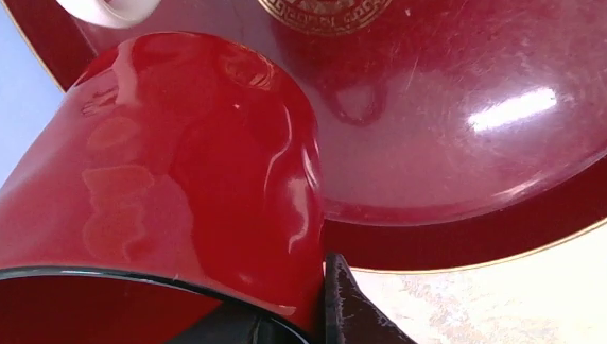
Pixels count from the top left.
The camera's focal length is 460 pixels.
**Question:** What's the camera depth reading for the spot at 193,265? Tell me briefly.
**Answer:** The spot at 193,265 is at a depth of 8.8 centimeters.

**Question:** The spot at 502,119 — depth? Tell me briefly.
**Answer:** Relative to the camera, the spot at 502,119 sits at a depth of 18.3 centimeters.

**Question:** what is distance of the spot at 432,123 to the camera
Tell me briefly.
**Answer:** The spot at 432,123 appears at a camera distance of 19.7 centimeters.

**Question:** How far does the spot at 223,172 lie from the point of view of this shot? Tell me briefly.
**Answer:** The depth of the spot at 223,172 is 10.4 centimeters.

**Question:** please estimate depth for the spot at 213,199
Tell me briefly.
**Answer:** The spot at 213,199 is at a depth of 9.9 centimeters.

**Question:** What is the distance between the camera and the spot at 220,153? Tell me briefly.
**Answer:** The range from the camera to the spot at 220,153 is 10.7 centimeters.

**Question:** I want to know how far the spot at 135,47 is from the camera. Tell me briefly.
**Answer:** The spot at 135,47 appears at a camera distance of 12.8 centimeters.

